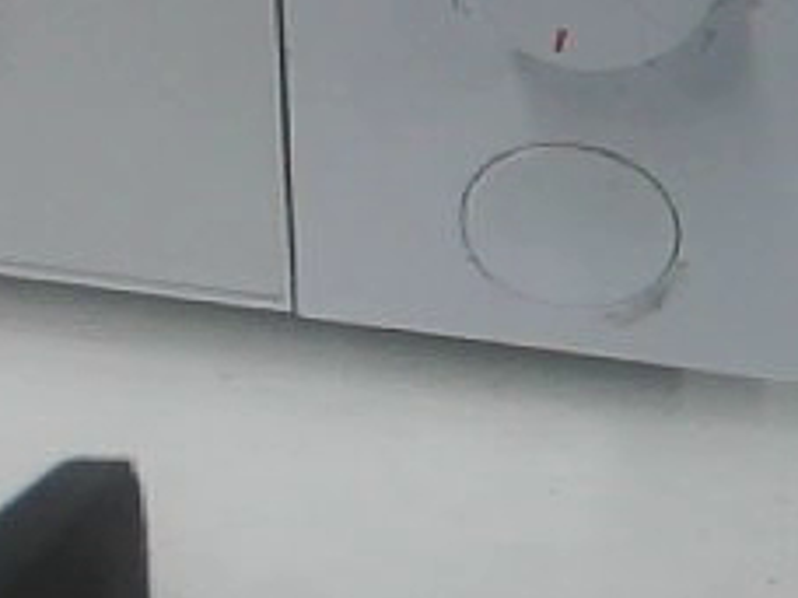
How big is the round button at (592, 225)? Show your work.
Actual size ~ 3.5 cm
Edges: (463, 225), (677, 225)
Apparent size = 677 - 463 = 214 px
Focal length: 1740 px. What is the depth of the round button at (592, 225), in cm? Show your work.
Distance = focal length * actual size / apparent size = 1740 * 3.5 / 214 = 28.5 cm
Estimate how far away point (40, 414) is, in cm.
29.7
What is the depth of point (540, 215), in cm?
27.8
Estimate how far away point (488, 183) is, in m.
0.276
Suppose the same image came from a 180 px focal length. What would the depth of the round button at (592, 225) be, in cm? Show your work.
Distance = focal length * actual size / apparent size = 180 * 3.5 / 214 = 2.9 cm
